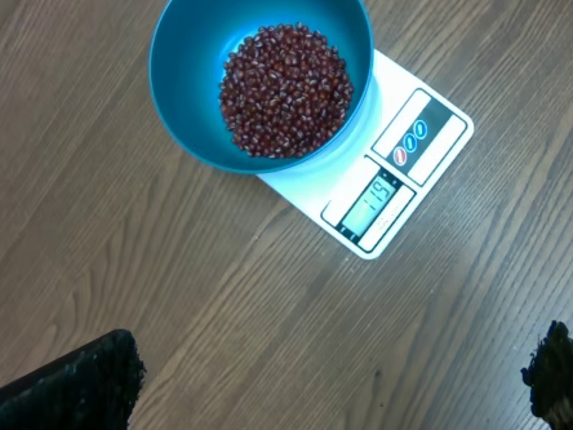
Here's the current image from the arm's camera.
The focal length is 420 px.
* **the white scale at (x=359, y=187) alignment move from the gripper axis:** right: 12 mm, then down: 74 mm
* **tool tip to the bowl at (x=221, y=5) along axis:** 302 mm
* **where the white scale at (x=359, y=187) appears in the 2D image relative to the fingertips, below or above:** above
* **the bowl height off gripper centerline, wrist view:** up: 69 mm
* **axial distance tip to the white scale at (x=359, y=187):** 263 mm
